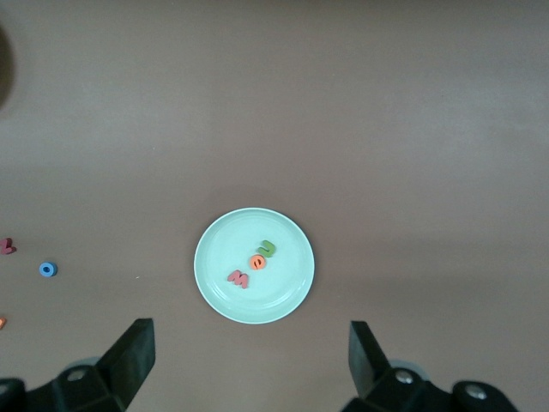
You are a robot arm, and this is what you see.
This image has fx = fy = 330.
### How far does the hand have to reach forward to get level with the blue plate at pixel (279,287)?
15.6 in.

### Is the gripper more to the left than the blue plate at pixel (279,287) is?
Yep.

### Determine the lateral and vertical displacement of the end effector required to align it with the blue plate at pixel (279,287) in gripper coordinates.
Right 0.7 in and down 4.9 in.

